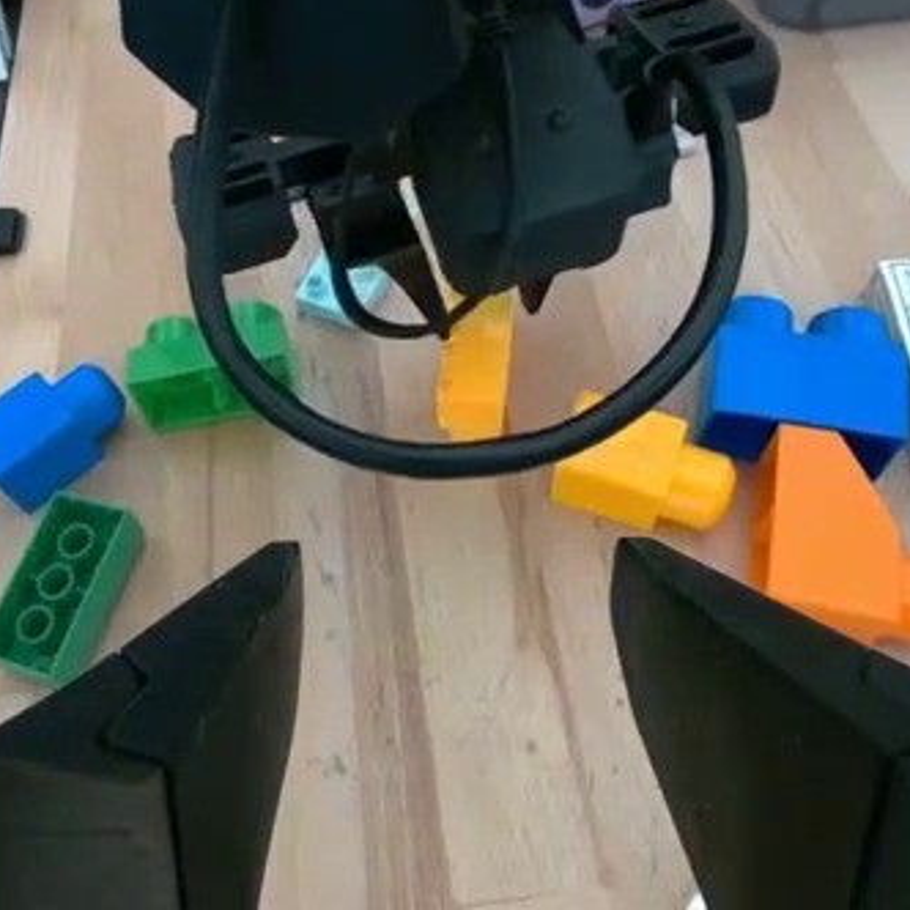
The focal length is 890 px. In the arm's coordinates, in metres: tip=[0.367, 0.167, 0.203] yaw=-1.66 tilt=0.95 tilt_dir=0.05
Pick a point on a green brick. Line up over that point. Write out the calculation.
Green brick: at (69, 579)
Going straight down, the gripper lands at: (526, 825)
Error right in the picture ≈ -0.150 m
Error up in the picture ≈ 0.078 m
Picture right, in the arm's axes = (cos(yaw), sin(yaw)) = (cos(-1.66), sin(-1.66)) = (-0.089, -0.996)
Picture up, in the arm's axes = (-sin(yaw), cos(yaw)) = (0.996, -0.089)
Move = error right × picture right + error up × picture up = -0.150 × (-0.089, -0.996) + 0.078 × (0.996, -0.089) = (0.091, 0.142) m
Target = tip + move = (0.367, 0.167) + (0.091, 0.142) = (0.458, 0.309) m
Distance to move = √(0.091² + 0.142²) = 0.169 m
Lined up to begin with (within 0.02 m)? 0.169 ≥ 0.02, so no
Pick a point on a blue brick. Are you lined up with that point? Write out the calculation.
Blue brick: at (31, 434)
Going straight down, the gripper lands at: (526, 825)
Error right in the picture ≈ -0.169 m
Error up in the picture ≈ 0.132 m
Picture right, in the arm's axes = (cos(yaw), sin(yaw)) = (cos(-1.66), sin(-1.66)) = (-0.089, -0.996)
Picture up, in the arm's axes = (-sin(yaw), cos(yaw)) = (0.996, -0.089)
Move = error right × picture right + error up × picture up = -0.169 × (-0.089, -0.996) + 0.132 × (0.996, -0.089) = (0.147, 0.157) m
Target = tip + move = (0.367, 0.167) + (0.147, 0.157) = (0.514, 0.324) m
Distance to move = √(0.147² + 0.157²) = 0.215 m
Lined up (within 0.02 m)? 0.215 ≥ 0.02, so no
